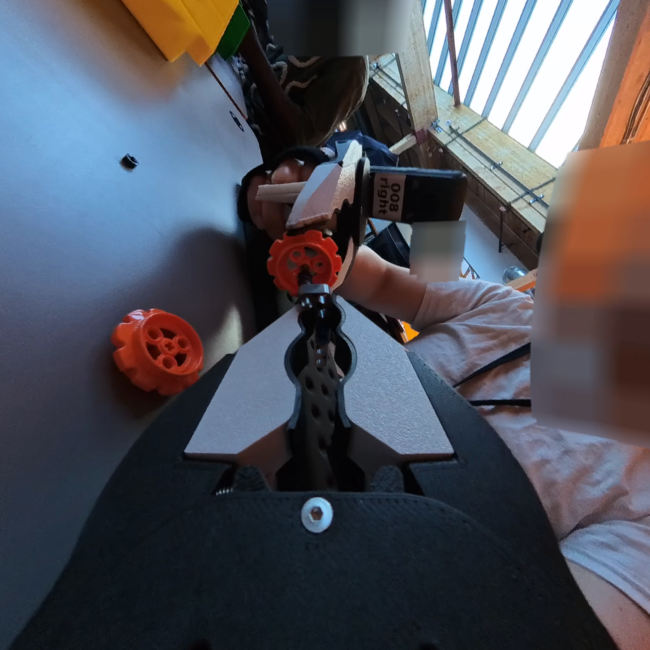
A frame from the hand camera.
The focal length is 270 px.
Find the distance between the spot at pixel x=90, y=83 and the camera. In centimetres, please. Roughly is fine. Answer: About 18 centimetres
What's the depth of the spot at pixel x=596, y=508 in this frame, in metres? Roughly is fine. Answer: About 0.26 metres
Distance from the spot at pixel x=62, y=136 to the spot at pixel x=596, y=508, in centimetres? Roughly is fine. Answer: About 49 centimetres
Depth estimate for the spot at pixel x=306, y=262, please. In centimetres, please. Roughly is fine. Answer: About 15 centimetres
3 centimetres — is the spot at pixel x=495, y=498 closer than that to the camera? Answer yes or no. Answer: No
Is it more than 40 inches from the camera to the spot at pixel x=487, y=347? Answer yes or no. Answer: No
